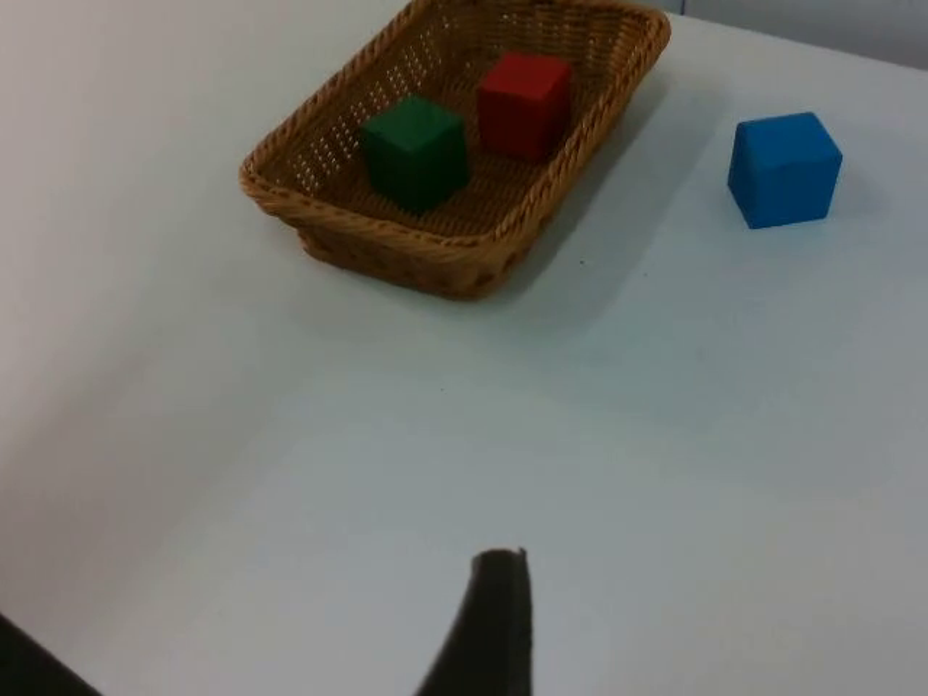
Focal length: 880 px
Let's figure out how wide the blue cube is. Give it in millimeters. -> 72
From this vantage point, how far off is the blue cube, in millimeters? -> 536
